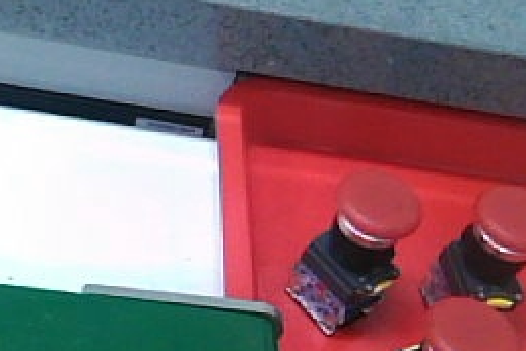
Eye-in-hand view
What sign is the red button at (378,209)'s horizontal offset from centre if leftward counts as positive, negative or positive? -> Negative
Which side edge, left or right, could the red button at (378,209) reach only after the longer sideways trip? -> Left
